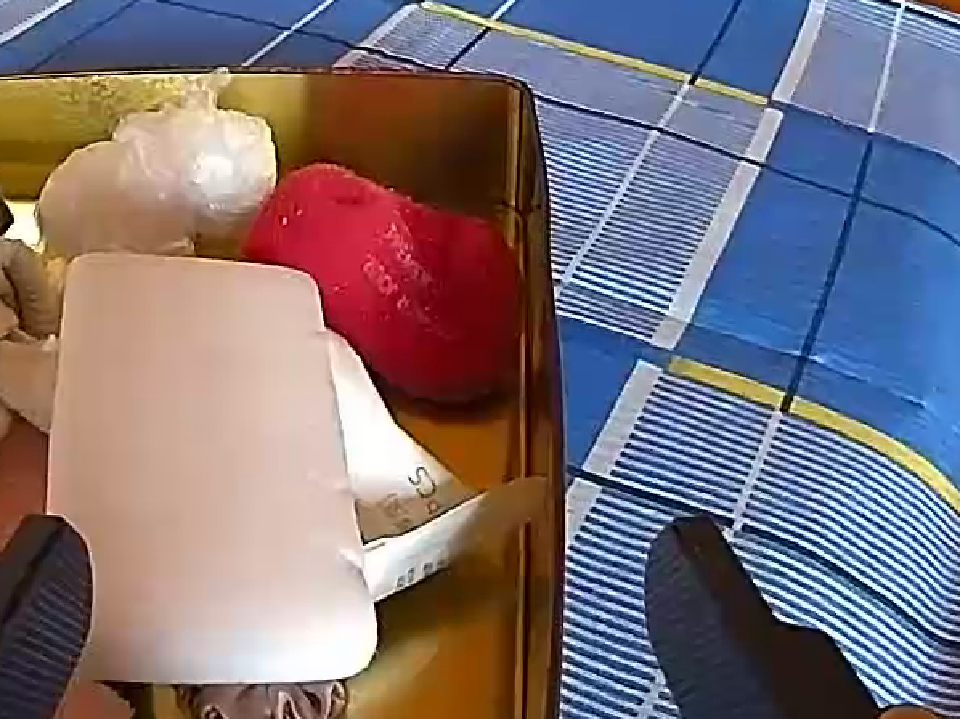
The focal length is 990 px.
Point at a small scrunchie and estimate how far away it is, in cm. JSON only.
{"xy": [268, 706], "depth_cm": 18.6}
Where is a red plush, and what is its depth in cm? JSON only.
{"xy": [405, 281], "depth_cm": 27.6}
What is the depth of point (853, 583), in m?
0.218
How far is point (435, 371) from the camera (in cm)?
26.7
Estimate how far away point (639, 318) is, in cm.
29.2
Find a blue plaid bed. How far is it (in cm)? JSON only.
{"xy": [951, 265], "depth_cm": 30.2}
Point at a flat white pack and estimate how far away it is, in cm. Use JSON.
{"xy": [204, 458], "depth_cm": 18.3}
